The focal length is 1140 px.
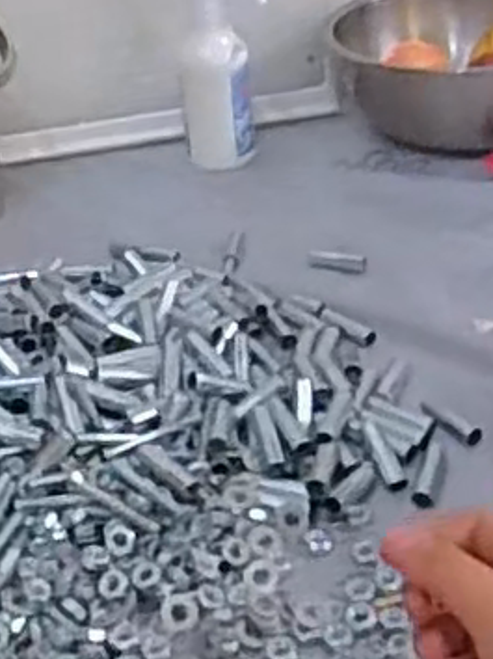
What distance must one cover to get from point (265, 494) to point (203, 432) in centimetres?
5.2

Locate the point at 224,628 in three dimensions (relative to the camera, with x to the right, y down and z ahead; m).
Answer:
(-0.011, 0.132, 0.527)

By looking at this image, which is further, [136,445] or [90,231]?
[90,231]

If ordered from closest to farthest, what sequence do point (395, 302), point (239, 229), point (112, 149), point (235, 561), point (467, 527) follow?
point (467, 527) < point (235, 561) < point (395, 302) < point (239, 229) < point (112, 149)

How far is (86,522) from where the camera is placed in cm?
56.6

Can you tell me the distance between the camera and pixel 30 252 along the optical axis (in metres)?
0.845

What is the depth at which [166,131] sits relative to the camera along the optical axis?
0.998m

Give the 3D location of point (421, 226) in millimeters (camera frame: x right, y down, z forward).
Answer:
(127, -76, 839)

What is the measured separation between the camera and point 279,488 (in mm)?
592

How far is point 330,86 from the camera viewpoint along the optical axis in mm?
1011

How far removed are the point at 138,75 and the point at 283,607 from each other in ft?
2.086

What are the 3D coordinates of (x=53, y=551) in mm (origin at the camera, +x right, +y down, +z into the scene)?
(-93, 105, 552)

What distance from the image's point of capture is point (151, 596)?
0.540 meters

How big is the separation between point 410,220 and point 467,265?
0.078 metres

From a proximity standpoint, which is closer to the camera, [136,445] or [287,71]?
[136,445]

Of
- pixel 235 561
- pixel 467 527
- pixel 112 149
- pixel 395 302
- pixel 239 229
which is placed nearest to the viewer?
pixel 467 527

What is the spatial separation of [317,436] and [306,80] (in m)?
0.541

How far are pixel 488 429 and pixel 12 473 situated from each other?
253mm

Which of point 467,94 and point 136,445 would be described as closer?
point 136,445

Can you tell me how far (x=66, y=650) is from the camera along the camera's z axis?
0.517m

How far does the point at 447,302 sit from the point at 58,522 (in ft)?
0.992

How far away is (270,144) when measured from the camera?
98.6 cm

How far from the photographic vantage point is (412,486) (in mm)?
595
